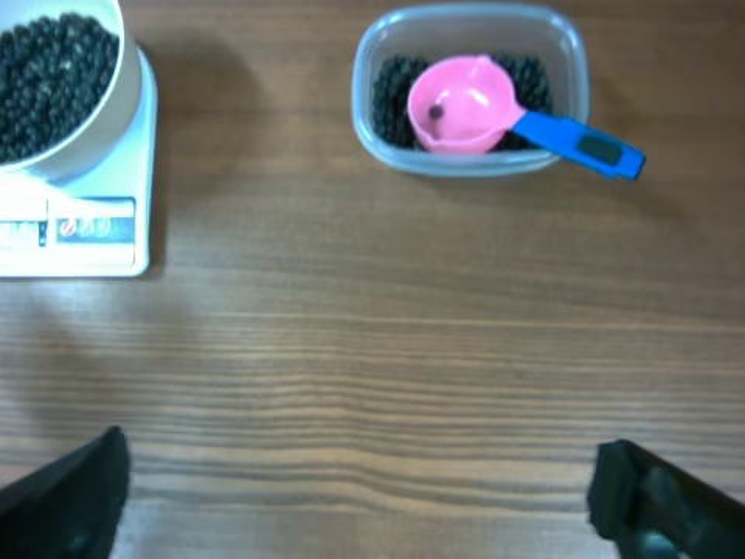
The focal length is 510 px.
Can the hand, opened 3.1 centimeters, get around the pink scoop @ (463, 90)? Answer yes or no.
No
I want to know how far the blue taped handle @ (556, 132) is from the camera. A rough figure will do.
Approx. 33 centimeters
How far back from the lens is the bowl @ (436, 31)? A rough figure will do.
Approx. 37 centimeters
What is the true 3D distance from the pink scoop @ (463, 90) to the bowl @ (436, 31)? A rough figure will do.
Approx. 5 centimeters
